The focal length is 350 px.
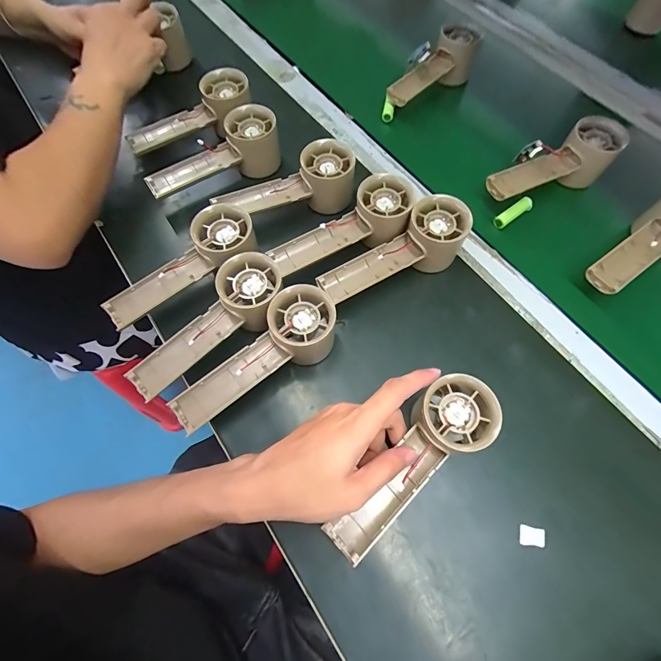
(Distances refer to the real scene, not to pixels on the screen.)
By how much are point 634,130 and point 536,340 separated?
0.373 metres

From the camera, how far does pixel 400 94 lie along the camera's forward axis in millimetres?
463

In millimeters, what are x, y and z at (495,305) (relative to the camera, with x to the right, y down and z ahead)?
(169, -25, 357)

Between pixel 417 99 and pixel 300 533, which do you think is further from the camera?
pixel 417 99

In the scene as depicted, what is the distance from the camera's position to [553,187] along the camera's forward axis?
1.380ft

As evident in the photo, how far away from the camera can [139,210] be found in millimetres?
413

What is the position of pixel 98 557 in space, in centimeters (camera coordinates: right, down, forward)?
(-18.7, 18.2, 28.1)

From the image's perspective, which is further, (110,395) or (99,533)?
(110,395)

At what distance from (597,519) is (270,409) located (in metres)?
0.284

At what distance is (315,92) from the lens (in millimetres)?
492

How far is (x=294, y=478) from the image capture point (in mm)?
226

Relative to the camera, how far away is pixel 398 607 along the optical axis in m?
0.254

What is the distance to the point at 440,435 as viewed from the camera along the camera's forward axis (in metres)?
0.258

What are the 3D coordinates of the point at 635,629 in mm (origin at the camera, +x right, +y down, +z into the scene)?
(214, 209, 245)

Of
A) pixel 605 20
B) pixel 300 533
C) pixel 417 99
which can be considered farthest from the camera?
pixel 605 20

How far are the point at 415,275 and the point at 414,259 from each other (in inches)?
1.25

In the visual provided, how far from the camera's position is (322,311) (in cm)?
31.0

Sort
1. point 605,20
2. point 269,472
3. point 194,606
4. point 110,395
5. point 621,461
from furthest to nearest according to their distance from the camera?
point 110,395
point 605,20
point 194,606
point 621,461
point 269,472

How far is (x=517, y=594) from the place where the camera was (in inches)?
10.23

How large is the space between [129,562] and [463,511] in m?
0.280

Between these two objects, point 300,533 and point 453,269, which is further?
point 453,269

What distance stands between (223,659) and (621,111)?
0.824m

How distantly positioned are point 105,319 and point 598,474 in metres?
0.649
